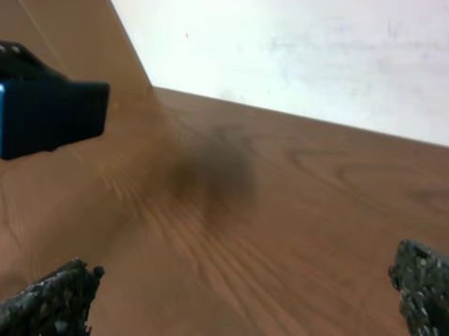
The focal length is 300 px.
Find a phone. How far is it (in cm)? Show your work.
Position in the image: (49, 112)
Endpoints: (51, 81), (51, 150)
Size in pixels = 150 - 81 = 69 px
True size ≈ 7.4 cm
Depth = focal length · true size / size in pixels = 300 · 7.4 / 69 = 32.2 cm
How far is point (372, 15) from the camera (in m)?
0.388
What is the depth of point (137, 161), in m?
0.663
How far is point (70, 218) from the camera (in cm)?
56.8
